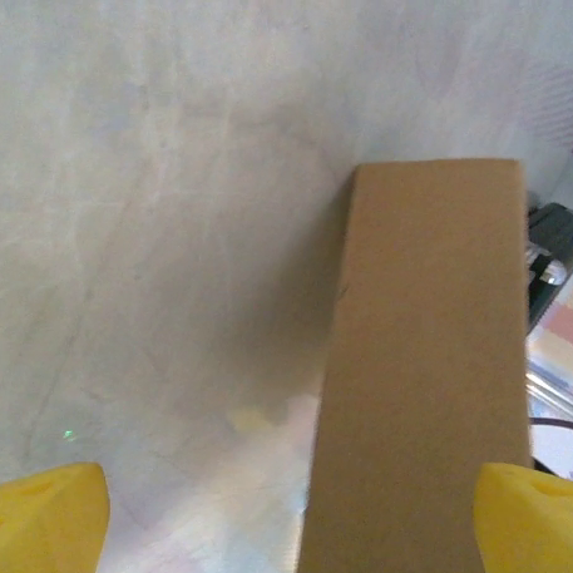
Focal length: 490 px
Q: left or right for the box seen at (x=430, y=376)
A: right
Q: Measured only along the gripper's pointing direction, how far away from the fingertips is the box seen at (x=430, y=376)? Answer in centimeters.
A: 4.1 cm
